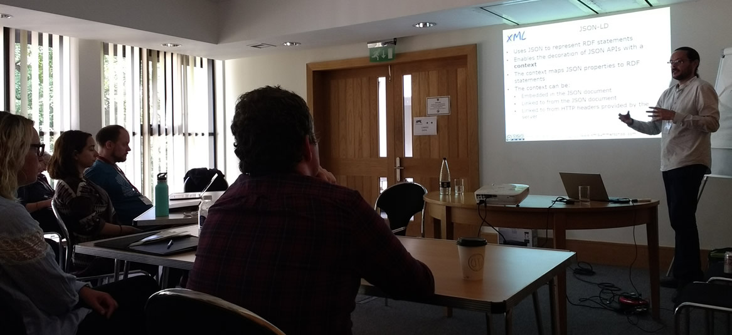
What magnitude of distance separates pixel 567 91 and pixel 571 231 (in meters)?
1.21

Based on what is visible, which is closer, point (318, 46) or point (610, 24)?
point (610, 24)

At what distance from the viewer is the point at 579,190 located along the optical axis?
298 cm

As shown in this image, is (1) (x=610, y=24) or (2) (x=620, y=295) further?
(1) (x=610, y=24)

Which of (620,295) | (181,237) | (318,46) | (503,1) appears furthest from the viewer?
(318,46)

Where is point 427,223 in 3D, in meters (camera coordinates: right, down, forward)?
(0.61, 0.56, 5.46)

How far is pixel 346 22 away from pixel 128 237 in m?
3.22

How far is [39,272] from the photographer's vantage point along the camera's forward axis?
1.52 m

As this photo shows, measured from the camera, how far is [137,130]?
18.9 ft

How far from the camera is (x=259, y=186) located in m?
1.27

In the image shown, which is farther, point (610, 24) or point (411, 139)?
point (411, 139)

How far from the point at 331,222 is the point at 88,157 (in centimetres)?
226

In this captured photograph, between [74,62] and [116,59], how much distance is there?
450 mm

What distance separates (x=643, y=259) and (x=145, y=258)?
12.7 ft

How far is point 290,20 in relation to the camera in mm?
5215

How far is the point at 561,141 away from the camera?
4684mm

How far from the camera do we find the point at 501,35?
491 centimetres

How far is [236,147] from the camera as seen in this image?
1.35m

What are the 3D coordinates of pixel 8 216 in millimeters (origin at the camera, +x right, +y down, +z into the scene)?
(-971, 133, 1489)

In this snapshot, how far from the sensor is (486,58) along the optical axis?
5.00m

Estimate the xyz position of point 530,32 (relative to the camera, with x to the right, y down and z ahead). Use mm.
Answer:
(1428, -1171, 4766)

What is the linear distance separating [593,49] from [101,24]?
4.11 meters

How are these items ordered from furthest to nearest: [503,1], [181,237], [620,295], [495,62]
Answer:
[495,62]
[503,1]
[620,295]
[181,237]
